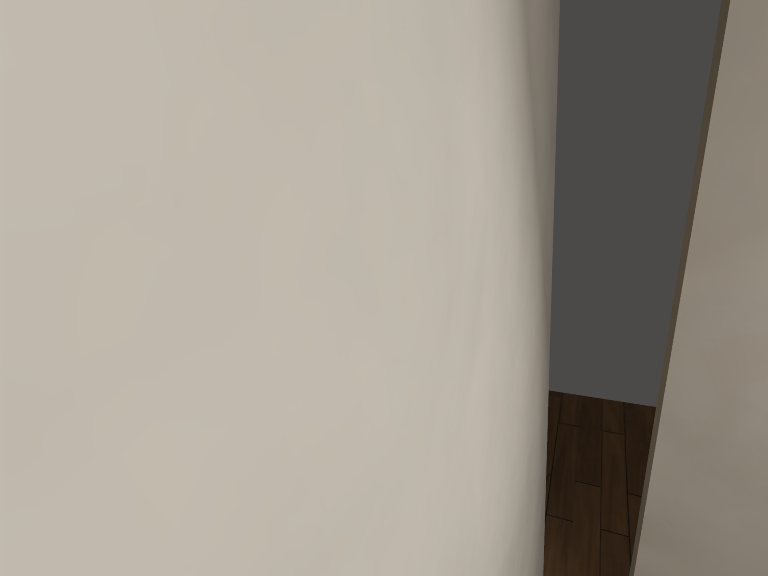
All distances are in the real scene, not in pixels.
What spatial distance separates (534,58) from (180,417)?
556 mm

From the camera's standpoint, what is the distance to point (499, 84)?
13.72 inches

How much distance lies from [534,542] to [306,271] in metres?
1.069

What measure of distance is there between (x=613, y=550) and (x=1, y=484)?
2033 mm

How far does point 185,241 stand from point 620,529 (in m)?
2.086

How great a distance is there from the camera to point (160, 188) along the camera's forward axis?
84mm

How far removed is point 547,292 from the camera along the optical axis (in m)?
0.857

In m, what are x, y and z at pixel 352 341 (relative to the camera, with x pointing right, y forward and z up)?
(-0.011, 0.157, -0.019)

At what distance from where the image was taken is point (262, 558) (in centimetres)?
11.9

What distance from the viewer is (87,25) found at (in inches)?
2.78

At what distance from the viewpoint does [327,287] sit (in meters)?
0.140

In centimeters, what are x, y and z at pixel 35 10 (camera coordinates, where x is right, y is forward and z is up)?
(-5.1, 6.4, 4.1)

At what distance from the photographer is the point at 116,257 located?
0.077m

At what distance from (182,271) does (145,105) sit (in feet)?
0.105

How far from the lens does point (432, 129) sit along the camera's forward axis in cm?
21.7

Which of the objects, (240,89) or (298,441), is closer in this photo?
(240,89)

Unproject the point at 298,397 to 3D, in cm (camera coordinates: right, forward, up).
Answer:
(-2.6, 12.9, -3.3)

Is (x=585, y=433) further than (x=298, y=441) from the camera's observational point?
Yes

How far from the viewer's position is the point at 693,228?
712mm

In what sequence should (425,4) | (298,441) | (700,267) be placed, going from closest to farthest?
(298,441) → (425,4) → (700,267)

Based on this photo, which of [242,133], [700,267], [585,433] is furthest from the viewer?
[585,433]

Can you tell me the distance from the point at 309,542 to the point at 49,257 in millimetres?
116

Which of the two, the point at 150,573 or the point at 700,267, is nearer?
the point at 150,573
